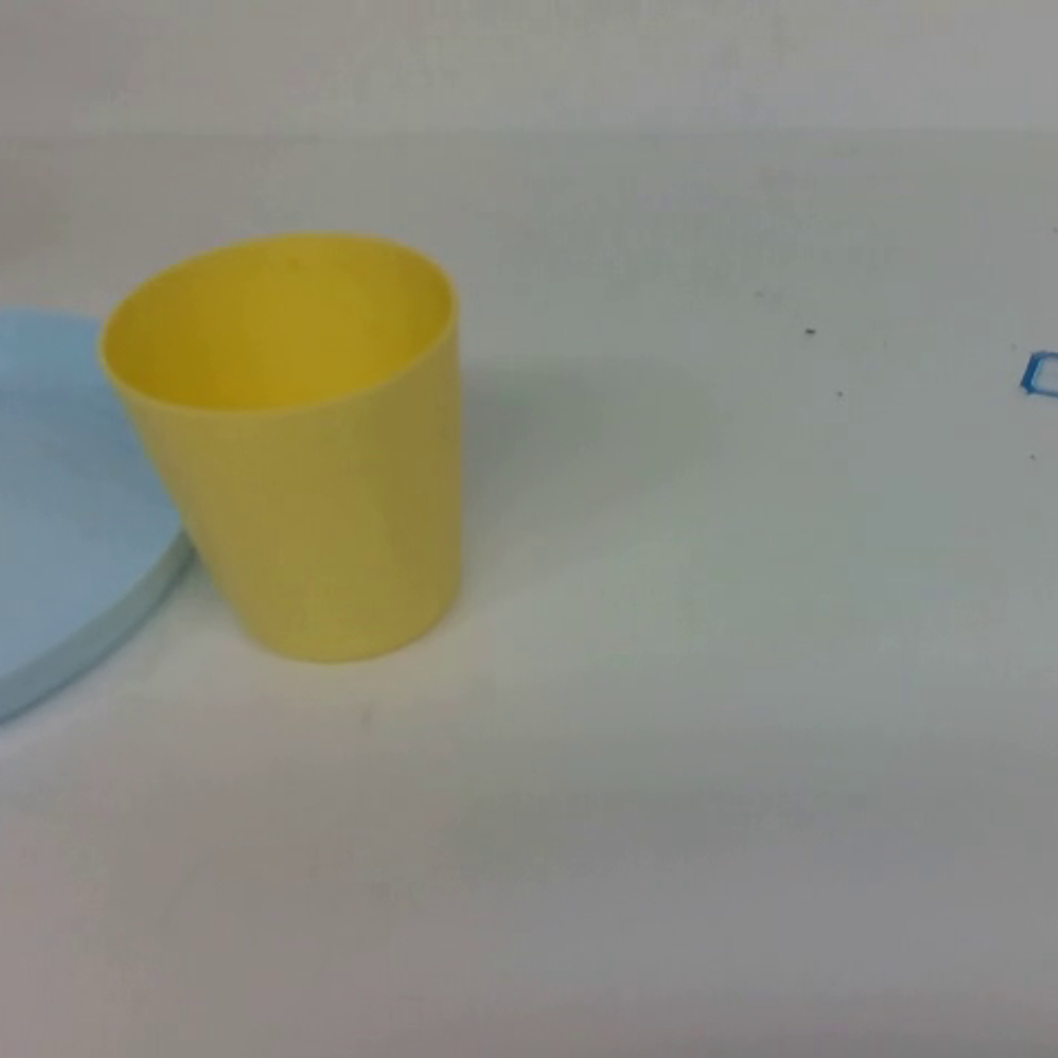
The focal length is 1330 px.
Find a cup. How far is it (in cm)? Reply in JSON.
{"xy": [298, 455], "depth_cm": 27.1}
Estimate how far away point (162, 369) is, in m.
0.313
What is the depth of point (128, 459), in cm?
38.0
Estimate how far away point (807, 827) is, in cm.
27.4
